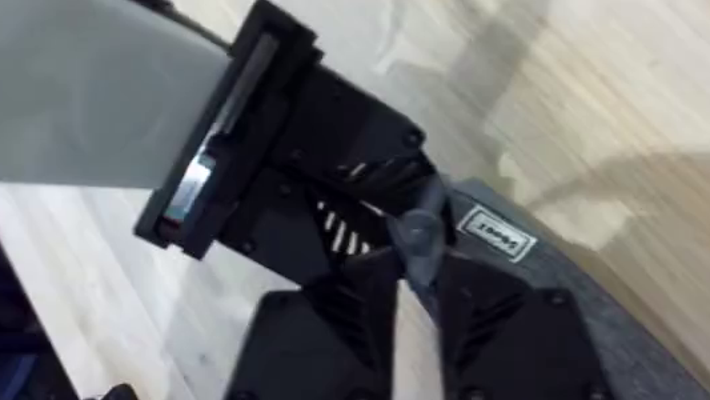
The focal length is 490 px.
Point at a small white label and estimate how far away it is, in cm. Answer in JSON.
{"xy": [480, 223], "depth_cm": 25.4}
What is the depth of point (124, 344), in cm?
43.3
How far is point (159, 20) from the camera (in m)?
0.14
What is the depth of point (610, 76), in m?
0.27
